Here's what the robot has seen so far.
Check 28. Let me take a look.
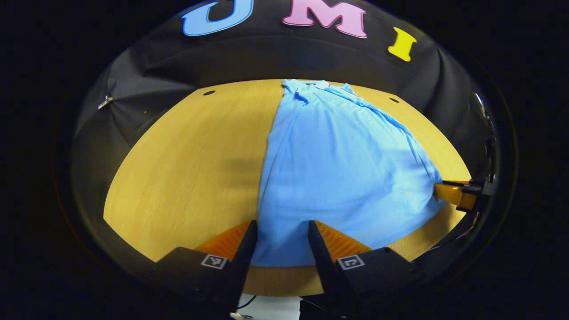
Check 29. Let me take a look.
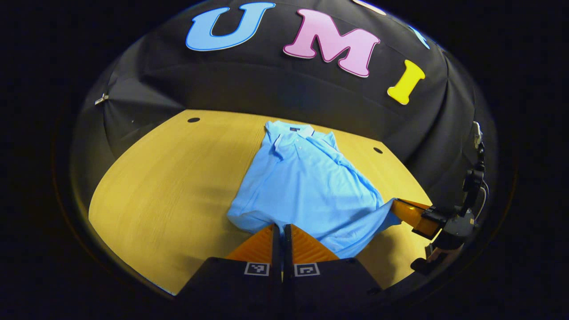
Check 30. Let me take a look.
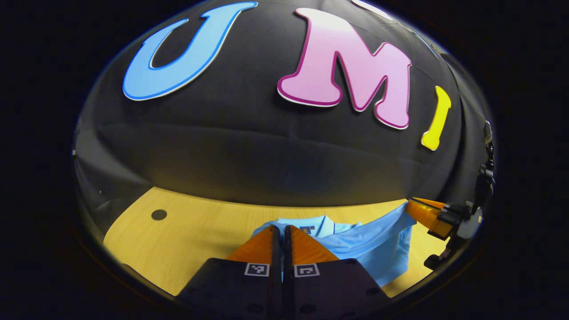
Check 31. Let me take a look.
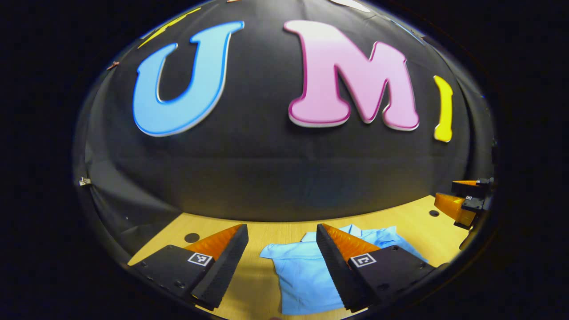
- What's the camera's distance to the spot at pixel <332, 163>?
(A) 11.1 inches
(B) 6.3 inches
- A
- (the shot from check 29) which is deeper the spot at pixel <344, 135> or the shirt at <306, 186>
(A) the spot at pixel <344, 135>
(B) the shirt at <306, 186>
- A
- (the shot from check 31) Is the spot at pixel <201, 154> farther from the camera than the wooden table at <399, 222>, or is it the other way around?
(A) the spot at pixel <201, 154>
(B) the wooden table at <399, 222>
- B
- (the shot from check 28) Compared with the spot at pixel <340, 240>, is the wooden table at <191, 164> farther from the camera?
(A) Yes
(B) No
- A
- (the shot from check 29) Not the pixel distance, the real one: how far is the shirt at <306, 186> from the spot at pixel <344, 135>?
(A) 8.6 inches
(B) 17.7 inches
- B
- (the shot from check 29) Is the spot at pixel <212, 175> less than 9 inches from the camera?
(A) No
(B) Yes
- A
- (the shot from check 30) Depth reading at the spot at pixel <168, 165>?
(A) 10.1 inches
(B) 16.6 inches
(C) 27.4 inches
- A
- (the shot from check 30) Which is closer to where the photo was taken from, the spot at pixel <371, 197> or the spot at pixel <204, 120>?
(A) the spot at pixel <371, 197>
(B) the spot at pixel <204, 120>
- B
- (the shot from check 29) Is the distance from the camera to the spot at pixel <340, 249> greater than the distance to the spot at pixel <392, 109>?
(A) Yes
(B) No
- B
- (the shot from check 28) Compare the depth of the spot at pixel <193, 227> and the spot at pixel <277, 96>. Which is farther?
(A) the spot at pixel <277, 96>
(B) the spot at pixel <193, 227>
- A
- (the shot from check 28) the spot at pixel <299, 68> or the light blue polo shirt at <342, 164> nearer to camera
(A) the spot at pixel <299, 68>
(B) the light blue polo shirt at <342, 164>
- B
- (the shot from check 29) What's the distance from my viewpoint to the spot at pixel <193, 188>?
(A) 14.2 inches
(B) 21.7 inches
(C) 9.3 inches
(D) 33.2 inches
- C
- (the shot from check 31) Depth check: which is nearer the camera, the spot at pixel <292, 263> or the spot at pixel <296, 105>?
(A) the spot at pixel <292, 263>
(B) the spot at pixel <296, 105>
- B
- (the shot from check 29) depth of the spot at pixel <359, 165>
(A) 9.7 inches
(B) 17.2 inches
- B
